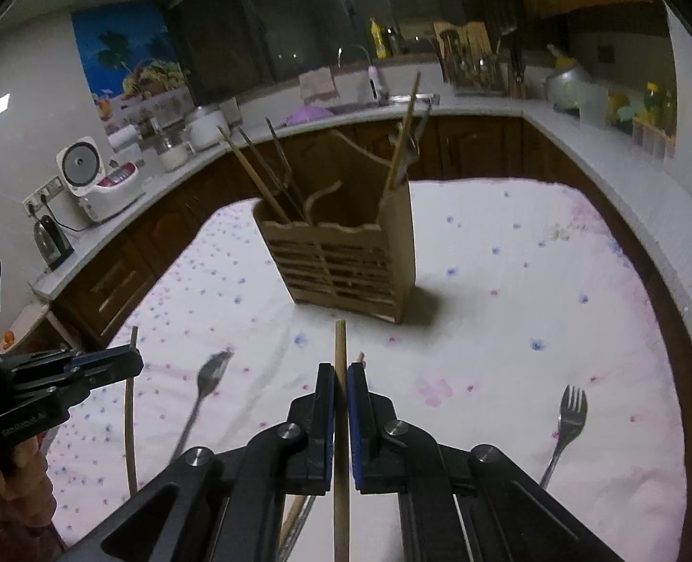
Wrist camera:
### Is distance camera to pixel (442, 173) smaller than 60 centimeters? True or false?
False

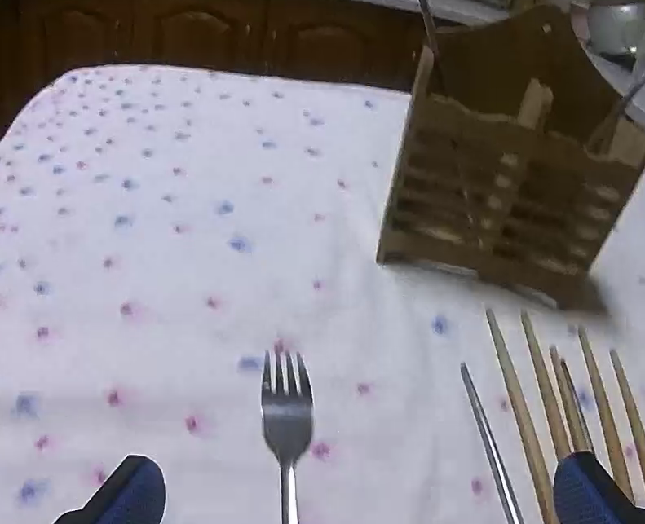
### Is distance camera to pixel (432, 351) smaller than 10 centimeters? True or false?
False

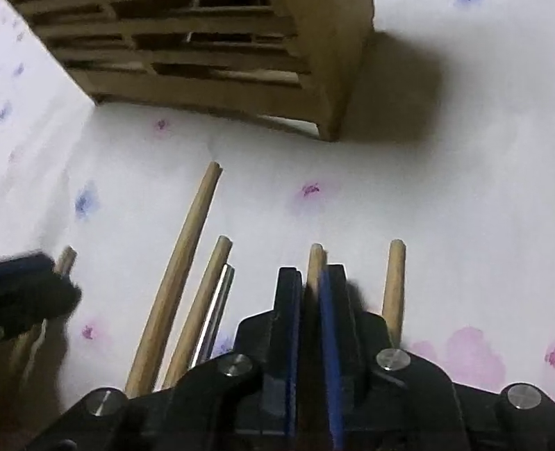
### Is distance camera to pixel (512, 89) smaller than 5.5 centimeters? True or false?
False

